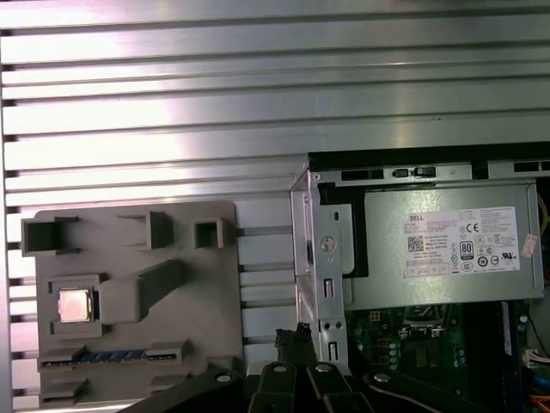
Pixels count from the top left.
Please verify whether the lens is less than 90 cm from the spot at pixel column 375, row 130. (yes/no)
Yes.
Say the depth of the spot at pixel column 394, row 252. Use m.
0.221 m.
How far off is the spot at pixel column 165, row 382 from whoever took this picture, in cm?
34.7 cm.
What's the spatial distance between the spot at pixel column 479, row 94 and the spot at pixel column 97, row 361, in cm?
50.9 cm.
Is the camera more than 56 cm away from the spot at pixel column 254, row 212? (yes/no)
No.
